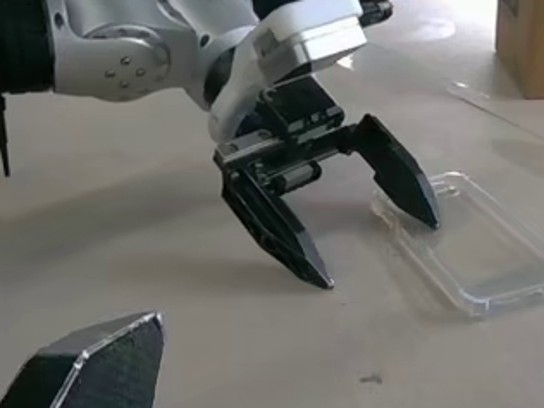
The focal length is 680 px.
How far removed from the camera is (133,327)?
3.63 inches

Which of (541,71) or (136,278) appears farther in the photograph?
(541,71)

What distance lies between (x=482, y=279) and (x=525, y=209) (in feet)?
0.241

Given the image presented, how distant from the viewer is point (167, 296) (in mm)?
342

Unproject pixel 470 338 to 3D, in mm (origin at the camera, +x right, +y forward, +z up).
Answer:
(86, 285, -58)

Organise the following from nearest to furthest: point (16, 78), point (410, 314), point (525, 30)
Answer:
point (410, 314)
point (16, 78)
point (525, 30)

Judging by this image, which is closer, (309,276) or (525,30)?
(309,276)

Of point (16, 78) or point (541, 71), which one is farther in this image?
point (541, 71)

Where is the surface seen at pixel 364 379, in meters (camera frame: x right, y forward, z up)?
(0.038, 0.274, -0.072)

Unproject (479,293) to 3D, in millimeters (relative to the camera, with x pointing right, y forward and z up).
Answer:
(97, 310, -42)

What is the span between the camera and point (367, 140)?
1.211 feet

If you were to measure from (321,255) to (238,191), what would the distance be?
55 millimetres

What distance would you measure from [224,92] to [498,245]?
161mm

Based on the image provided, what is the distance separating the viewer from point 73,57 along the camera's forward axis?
365mm

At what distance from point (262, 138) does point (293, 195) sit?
0.072m

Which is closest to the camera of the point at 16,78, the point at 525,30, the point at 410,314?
the point at 410,314

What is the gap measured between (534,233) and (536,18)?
0.646ft

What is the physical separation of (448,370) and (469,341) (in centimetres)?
2.0

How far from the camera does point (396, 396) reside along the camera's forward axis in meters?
0.263

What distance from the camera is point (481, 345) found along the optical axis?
0.280 m

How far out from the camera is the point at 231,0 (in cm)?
39.4

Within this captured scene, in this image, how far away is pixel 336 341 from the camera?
296 millimetres

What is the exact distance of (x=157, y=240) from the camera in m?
0.392
